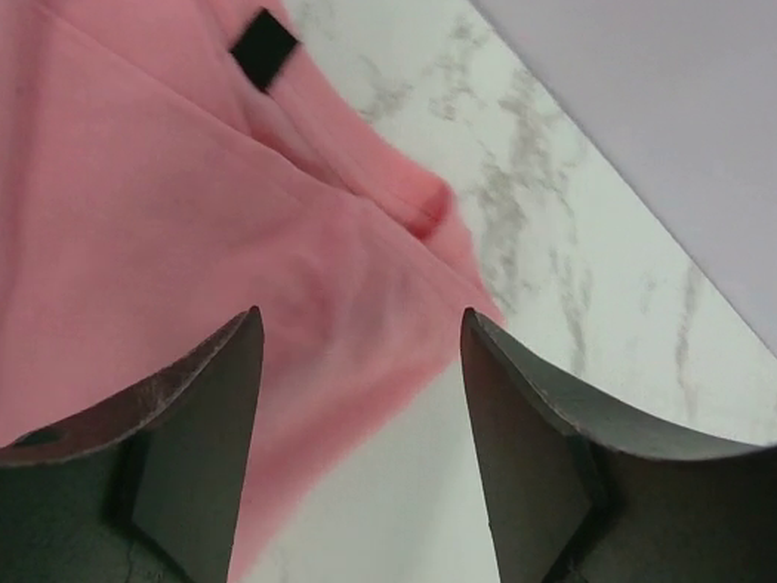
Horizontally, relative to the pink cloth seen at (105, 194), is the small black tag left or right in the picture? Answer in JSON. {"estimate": "right"}
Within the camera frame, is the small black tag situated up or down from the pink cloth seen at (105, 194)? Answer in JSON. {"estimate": "up"}
